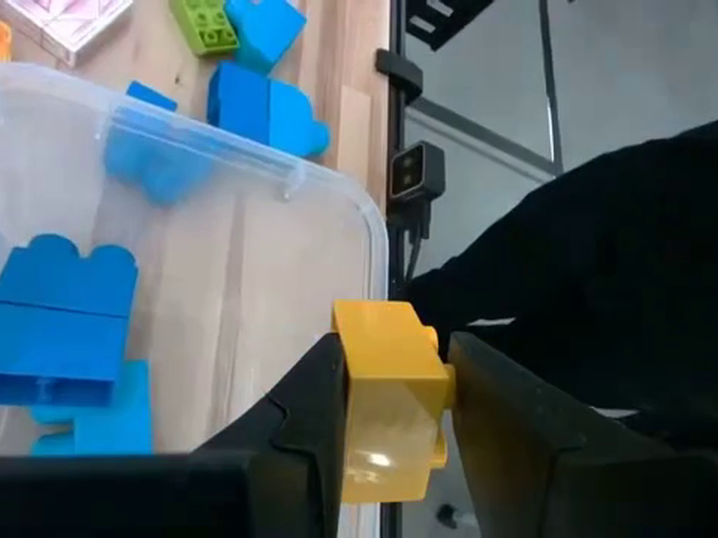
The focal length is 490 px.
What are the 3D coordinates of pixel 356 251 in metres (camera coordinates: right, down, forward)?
(-0.001, -0.009, 0.250)

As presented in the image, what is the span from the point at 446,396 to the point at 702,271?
1.778 ft

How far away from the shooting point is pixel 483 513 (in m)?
0.081

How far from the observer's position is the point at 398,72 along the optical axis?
1.621ft

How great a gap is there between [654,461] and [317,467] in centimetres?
3.8

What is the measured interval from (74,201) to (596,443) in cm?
33.5

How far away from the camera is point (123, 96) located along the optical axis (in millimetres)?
191

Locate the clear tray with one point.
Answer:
[323, 171]

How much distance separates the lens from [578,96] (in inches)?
92.91

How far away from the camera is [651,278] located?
56.1 centimetres

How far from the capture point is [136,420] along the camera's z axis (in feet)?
0.869

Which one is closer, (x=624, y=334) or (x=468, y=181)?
(x=624, y=334)

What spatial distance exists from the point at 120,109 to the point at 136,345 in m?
0.171

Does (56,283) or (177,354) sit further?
(177,354)

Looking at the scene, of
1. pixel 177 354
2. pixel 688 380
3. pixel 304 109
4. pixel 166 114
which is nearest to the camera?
pixel 166 114

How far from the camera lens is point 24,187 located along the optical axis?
11.66 inches

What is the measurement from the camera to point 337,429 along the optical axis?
0.255 ft

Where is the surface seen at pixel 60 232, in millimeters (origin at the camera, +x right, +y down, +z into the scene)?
(-187, -23, 301)

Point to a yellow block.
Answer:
(391, 392)
